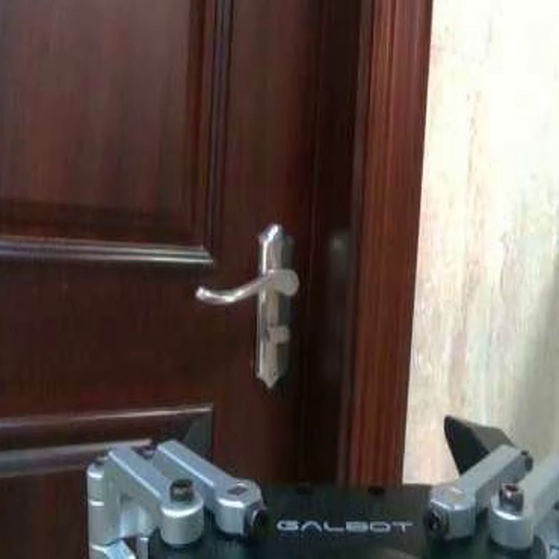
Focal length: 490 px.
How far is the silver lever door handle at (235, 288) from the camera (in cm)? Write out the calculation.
Physical size ≈ 11.8 cm
Opposite edges: (195, 294), (299, 281)
Apparent size = sqrt((299 - 195)^2 + (294 - 281)^2) = 105 px
Distance = focal length * physical size / apparent size = 490 * 11.8 / 105 = 55.1 cm
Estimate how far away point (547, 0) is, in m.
0.633
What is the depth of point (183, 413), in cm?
56.6
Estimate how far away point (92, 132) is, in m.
0.516
